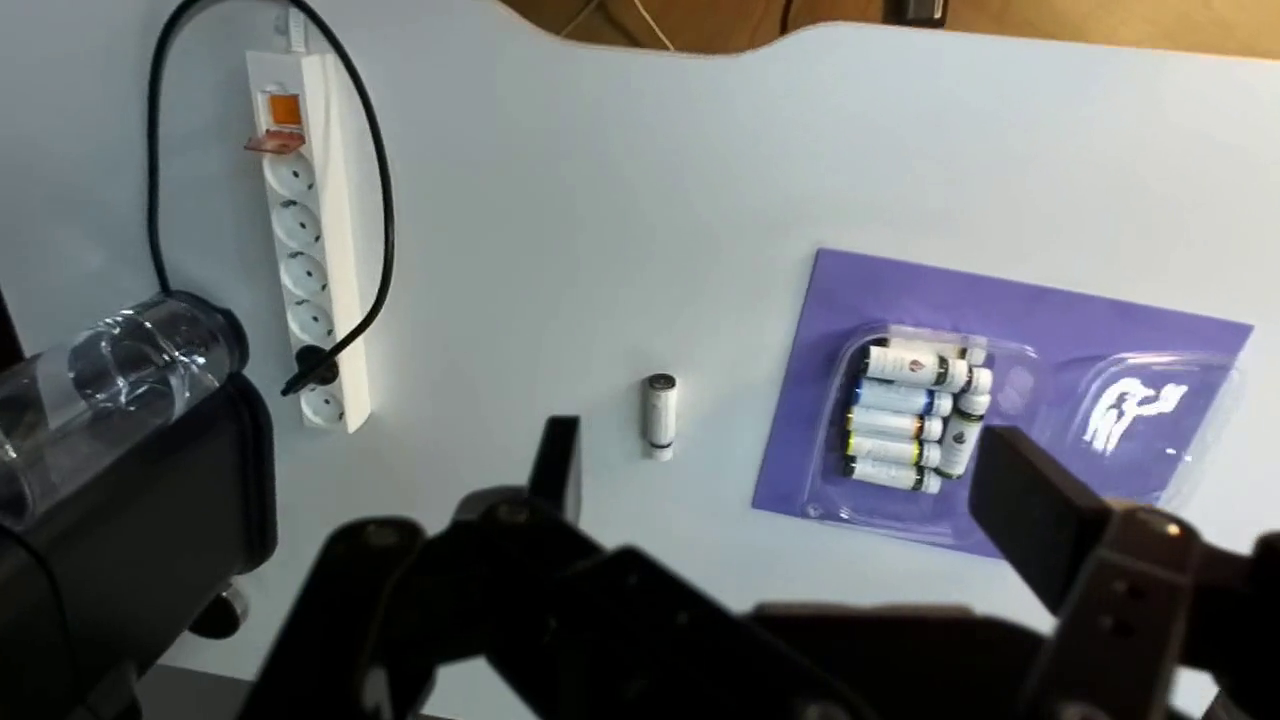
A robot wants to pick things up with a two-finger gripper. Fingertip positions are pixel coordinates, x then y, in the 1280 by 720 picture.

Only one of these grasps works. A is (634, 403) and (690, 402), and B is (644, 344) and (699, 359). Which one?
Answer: A

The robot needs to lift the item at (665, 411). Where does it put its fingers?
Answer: [[636, 415], [688, 417]]

